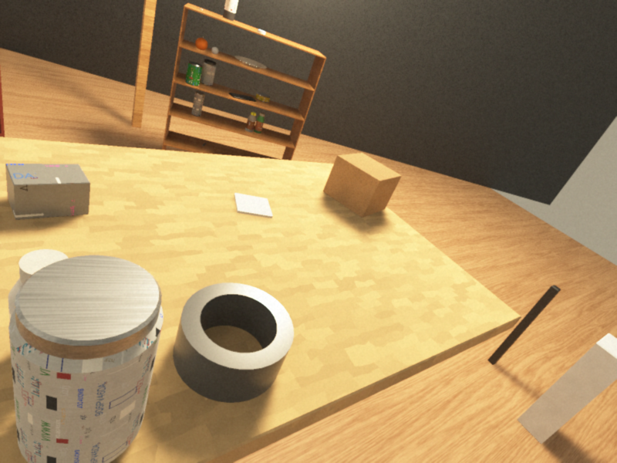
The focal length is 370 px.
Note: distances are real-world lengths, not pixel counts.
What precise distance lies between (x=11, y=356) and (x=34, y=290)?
40mm

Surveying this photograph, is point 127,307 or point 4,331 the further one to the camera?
point 4,331

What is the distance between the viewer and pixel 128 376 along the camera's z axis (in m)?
0.23

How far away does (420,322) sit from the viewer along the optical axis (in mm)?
546

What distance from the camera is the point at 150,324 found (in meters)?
0.23

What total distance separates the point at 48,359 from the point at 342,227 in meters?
0.56

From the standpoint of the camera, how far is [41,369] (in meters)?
0.20

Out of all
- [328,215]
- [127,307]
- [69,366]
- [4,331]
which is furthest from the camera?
[328,215]

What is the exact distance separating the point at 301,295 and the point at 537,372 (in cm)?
189.4

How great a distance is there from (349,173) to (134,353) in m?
0.62

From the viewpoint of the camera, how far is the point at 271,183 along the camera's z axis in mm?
775

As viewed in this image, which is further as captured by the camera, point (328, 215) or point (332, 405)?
point (328, 215)

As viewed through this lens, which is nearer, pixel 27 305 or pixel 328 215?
pixel 27 305

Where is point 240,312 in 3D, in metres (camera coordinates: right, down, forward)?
(-0.075, 0.088, 0.409)

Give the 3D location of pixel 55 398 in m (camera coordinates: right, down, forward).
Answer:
(-0.142, 0.094, 0.211)

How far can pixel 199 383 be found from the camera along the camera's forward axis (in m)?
0.33

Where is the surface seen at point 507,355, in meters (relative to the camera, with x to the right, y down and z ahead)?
(1.009, 0.629, 1.904)

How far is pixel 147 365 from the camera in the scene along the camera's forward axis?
0.24 metres

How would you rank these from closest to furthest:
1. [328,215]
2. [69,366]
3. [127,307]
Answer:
[69,366]
[127,307]
[328,215]

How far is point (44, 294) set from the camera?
0.696 ft

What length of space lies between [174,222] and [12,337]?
1.148 ft

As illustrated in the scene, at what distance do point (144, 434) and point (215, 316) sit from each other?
0.13m

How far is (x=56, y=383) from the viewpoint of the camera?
0.669ft
